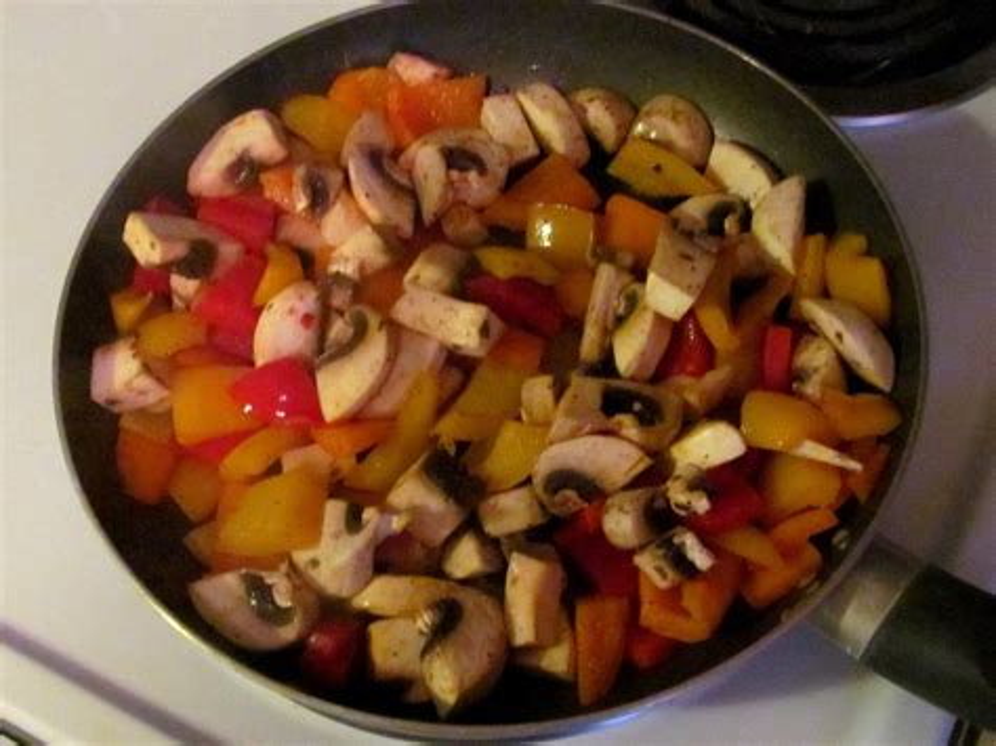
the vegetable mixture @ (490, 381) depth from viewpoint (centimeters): 64.9
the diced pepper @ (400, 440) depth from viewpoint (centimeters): 64.2
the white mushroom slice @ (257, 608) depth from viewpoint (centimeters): 61.4
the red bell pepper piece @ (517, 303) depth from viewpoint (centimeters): 65.5
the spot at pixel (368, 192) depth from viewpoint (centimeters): 67.6
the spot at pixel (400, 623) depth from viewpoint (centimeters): 61.4
